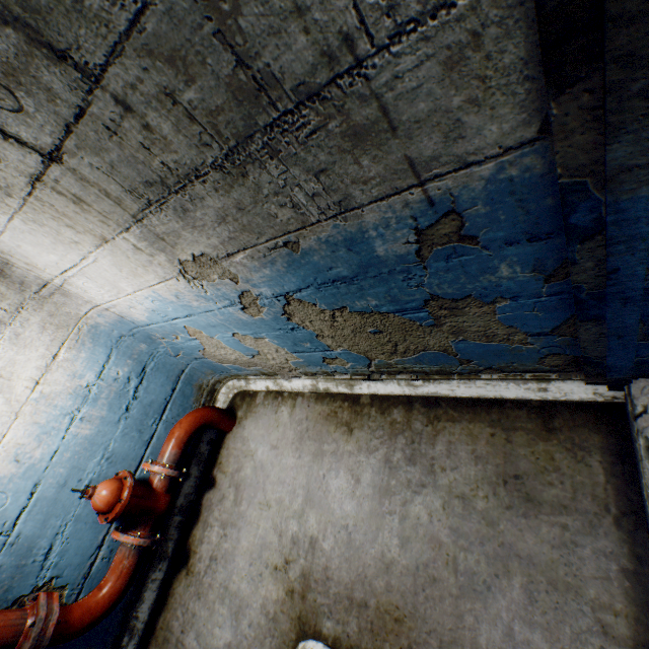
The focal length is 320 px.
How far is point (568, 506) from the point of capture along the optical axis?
1.60 m

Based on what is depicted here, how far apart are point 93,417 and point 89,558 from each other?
108 cm

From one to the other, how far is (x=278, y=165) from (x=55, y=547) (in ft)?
10.3

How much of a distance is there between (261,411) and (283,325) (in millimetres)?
1526

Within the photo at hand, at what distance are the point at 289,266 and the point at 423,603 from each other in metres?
1.91

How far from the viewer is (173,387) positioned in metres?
3.19

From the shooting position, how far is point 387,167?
36.0 inches

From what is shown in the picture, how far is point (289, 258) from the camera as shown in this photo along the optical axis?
1396 mm

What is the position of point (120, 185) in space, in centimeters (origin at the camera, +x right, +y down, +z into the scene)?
(-78, -53, 123)

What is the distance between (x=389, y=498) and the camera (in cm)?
210

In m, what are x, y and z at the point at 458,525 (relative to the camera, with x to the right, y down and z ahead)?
(0.75, 1.13, 1.82)

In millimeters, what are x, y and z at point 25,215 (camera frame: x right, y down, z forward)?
(-1442, -527, 1567)

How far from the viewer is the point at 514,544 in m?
1.64

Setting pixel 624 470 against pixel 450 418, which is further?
pixel 450 418

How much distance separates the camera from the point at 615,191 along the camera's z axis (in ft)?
2.50

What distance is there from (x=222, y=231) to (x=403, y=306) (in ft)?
2.84

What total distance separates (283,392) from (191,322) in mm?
1196

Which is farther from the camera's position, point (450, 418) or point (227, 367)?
point (227, 367)

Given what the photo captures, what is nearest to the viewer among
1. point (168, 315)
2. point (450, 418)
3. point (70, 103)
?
point (70, 103)

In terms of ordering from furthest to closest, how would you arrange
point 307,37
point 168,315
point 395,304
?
point 168,315, point 395,304, point 307,37

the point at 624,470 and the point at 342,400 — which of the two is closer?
the point at 624,470

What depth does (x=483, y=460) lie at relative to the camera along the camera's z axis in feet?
6.25

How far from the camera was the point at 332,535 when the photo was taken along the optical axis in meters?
2.20
